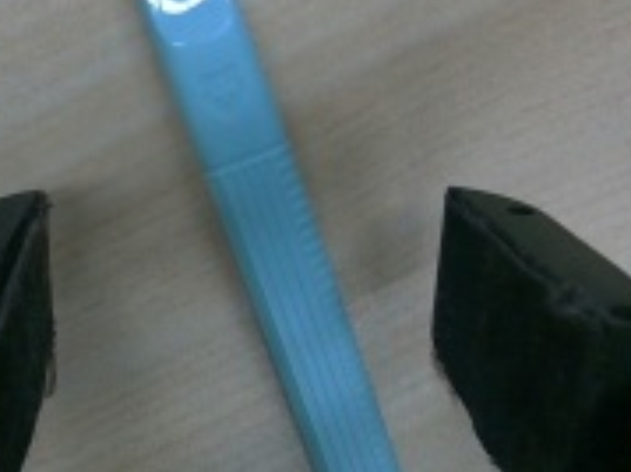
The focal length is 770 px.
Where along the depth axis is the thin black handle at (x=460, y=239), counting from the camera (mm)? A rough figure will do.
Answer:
I can't answer that: there isn't a thin black handle in the photo.
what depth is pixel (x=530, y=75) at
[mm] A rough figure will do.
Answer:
Roughly 122 mm.
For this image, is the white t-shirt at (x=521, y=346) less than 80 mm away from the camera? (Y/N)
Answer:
There isn't a white t-shirt in this view.
